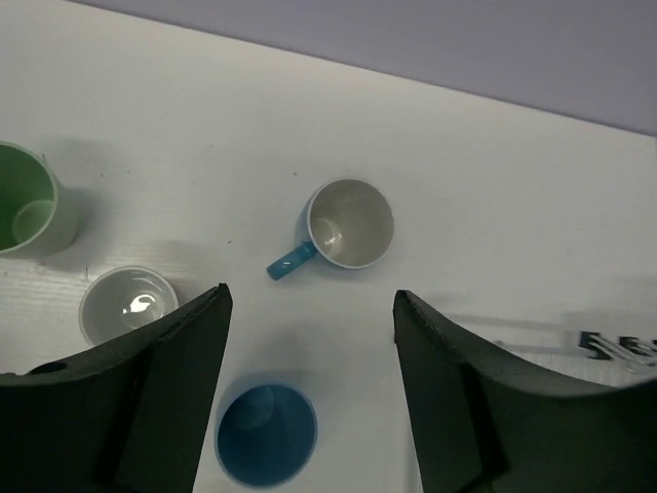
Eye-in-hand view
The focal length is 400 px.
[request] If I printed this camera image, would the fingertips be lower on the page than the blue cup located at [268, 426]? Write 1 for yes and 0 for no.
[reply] 0.
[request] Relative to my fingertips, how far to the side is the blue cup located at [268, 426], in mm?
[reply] 51 mm left.
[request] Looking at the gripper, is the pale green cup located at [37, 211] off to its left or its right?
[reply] It's left for the pale green cup located at [37, 211].
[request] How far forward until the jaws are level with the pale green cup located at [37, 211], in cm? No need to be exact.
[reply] Around 17 cm forward.
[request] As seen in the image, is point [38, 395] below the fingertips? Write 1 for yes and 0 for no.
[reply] 1.
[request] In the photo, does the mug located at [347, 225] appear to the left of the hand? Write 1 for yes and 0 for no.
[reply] 0
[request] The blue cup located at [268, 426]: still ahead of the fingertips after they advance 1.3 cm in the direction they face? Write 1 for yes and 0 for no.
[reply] 1
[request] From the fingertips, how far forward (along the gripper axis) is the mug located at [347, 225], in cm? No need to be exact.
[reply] 21 cm from the fingertips.
